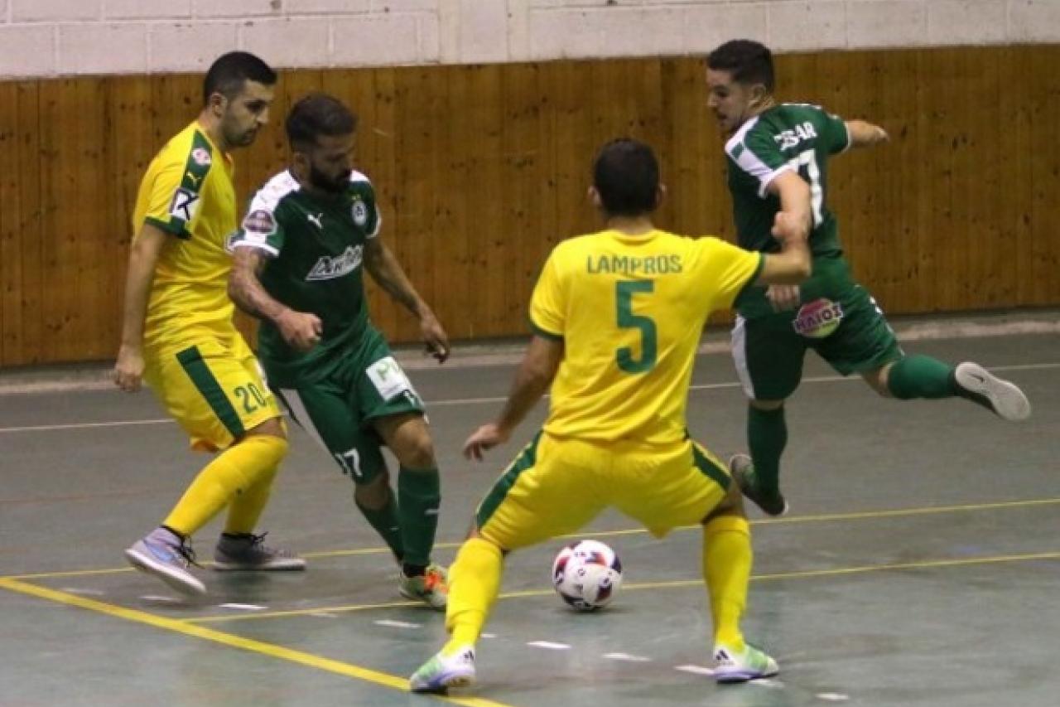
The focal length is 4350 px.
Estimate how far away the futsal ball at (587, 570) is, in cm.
1560.0
